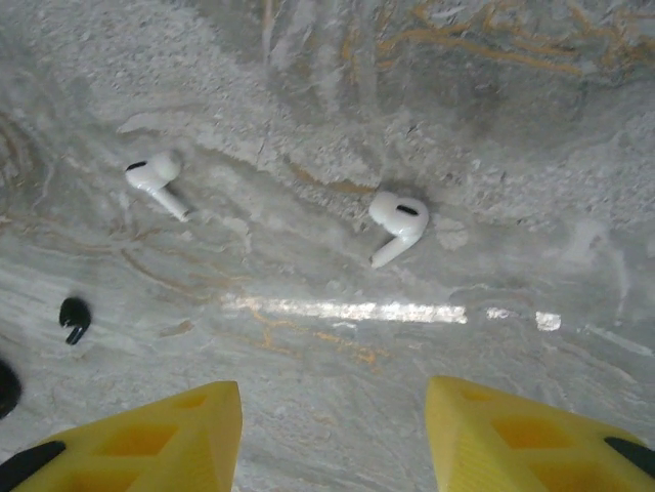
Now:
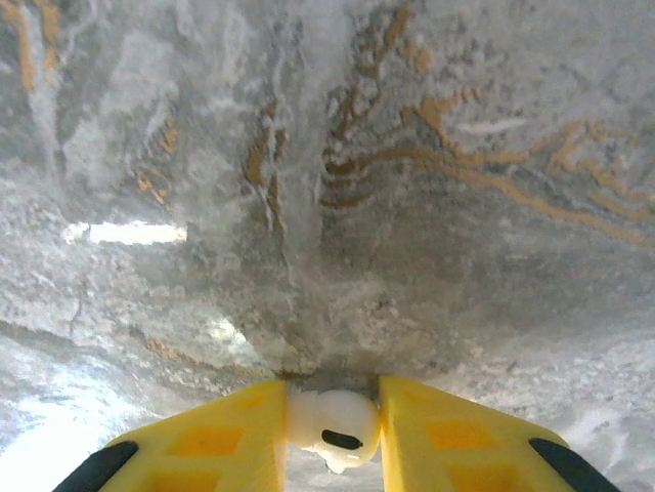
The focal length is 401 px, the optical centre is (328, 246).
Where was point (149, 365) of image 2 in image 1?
[291, 184]
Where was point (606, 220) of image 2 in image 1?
[526, 56]
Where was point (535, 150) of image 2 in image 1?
[473, 20]
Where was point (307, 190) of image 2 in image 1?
[368, 59]
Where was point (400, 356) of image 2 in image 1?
[428, 169]
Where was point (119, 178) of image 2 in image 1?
[289, 65]
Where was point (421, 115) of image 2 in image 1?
[414, 13]
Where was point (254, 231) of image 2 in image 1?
[345, 85]
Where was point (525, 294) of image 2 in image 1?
[494, 113]
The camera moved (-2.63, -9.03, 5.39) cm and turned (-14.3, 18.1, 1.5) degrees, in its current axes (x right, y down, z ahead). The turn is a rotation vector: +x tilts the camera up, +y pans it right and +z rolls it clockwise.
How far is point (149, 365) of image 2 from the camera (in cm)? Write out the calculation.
Same point in image 1: (291, 184)
Lens distortion: small
Without the rotation = (291, 184) rotated by (14.3, -18.1, -1.5) degrees = (142, 66)
Shift in y = 66 - 365 = -299 px
Pixels from centre = 66 - 246 = -180 px
Depth = (focal length * move down - pixels from centre * move ahead) / shift = (401 * (-9.03) - (-180) * 5.39) / (-299) = (-3621.03 - (-970.2)) / (-299) = -2650.83 / (-299) = 8.9 cm
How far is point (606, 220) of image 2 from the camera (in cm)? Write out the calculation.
Same point in image 1: (526, 56)
Lens distortion: small
Without the rotation = (526, 56) rotated by (14.3, -18.1, -1.5) degrees = (397, -61)
Shift in y = -61 - 220 = -281 px
Pixels from centre = -61 - 246 = -307 px
Depth = (focal length * move down - pixels from centre * move ahead) / shift = (401 * (-9.03) - (-307) * 5.39) / (-281) = (-3621.03 - (-1654.73)) / (-281) = -1966.3 / (-281) = 7.0 cm
